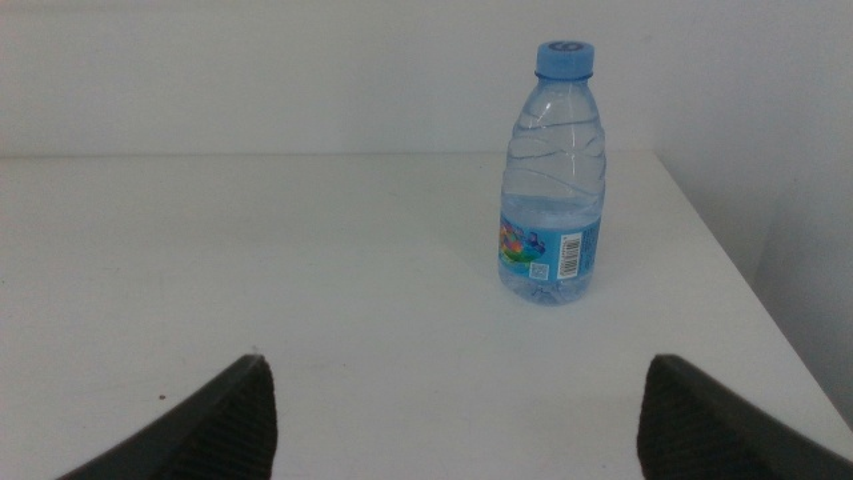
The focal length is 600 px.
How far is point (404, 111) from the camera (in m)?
0.60
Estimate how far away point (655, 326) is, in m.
0.39
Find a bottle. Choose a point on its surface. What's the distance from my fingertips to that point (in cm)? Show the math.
Where the fingertips would meet: pixel (455, 406), depth ~ 11.9 cm
Bottle: pixel (552, 188), depth ~ 35.8 cm
Ahead = object depth - fingertip depth = 35.8 - 11.9 = 23.9 cm
Right of the fingertips ~ 7.3 cm
Down from the fingertips ~ -6.5 cm
Straight-line distance = sqrt(ahead**2 + right**2 + down**2) = sqrt(23.9**2 + 7.3**2 + (-6.5)**2) = 25.8 cm
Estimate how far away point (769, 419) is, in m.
0.09
